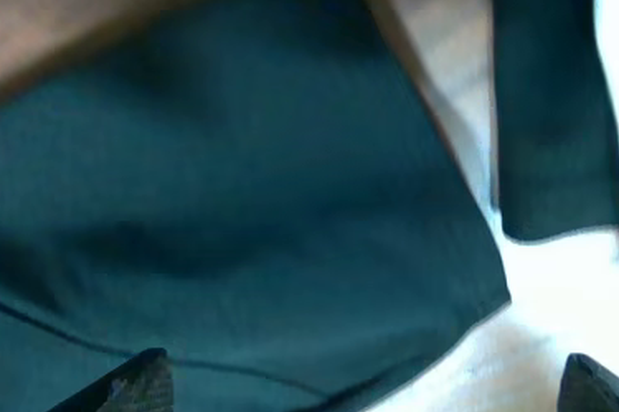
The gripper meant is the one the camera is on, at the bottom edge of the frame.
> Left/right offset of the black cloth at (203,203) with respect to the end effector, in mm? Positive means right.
-44
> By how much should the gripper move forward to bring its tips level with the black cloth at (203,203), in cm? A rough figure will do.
6
